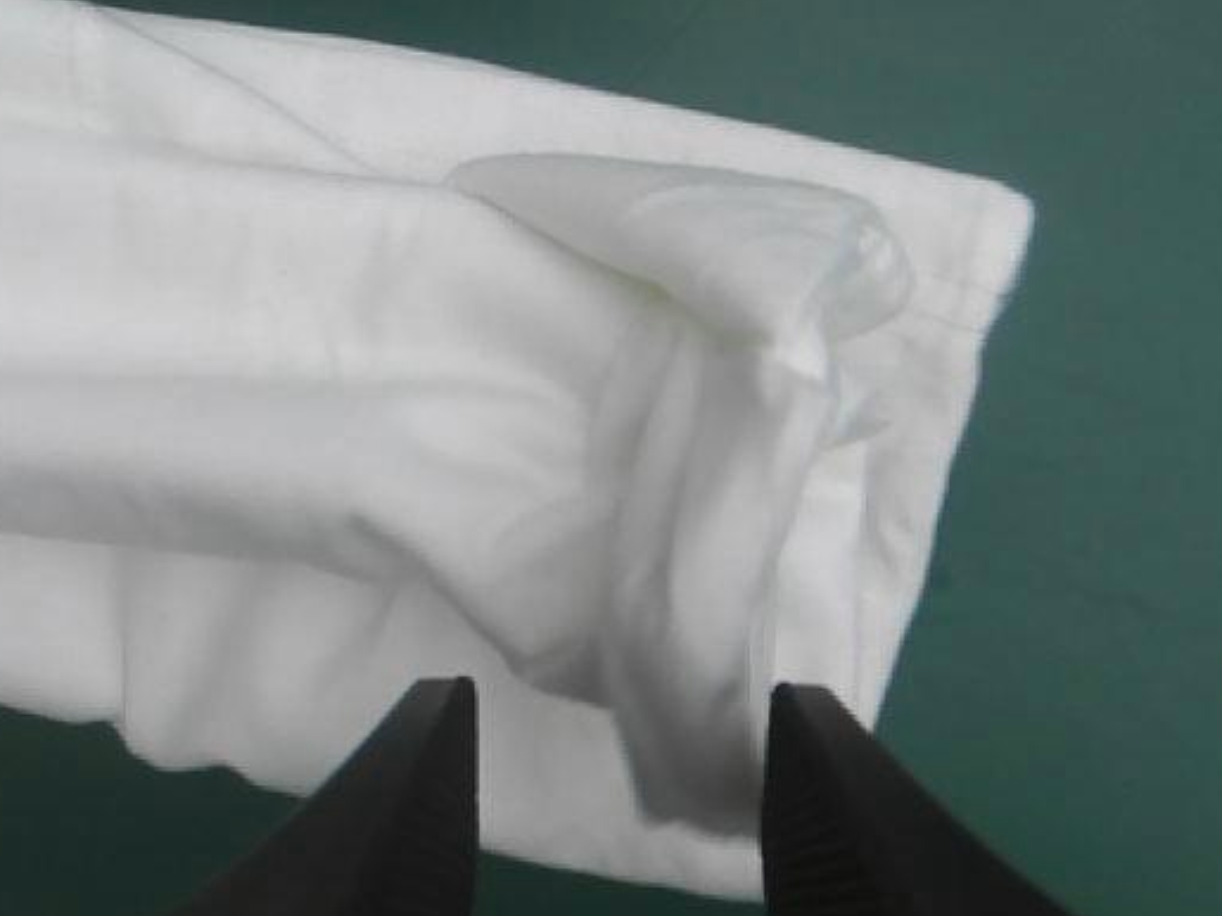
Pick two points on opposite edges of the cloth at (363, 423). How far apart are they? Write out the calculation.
True span ≈ 12.7 cm
Edges: (281, 788), (446, 58)
Span in the image = √((446 − 281)² + (788 − 58)²) = 748 px
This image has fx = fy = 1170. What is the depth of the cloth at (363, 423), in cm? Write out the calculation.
Distance = focal length × true span / span in the image = 1170 × 12.7 / 748 = 19.9 cm
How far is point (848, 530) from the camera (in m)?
0.196
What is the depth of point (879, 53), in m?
0.199
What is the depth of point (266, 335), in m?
0.190
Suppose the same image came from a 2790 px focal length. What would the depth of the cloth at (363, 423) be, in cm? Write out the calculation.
Distance = focal length × true span / span in the image = 2790 × 12.7 / 748 = 47.4 cm
